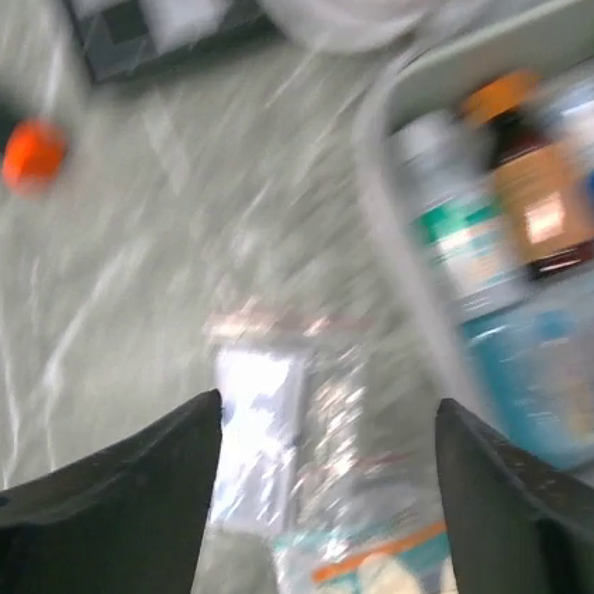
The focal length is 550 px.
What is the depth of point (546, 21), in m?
0.239
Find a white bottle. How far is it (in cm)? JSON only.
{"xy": [462, 225], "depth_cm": 25.9}
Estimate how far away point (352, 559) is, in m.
0.305
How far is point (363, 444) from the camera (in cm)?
31.3
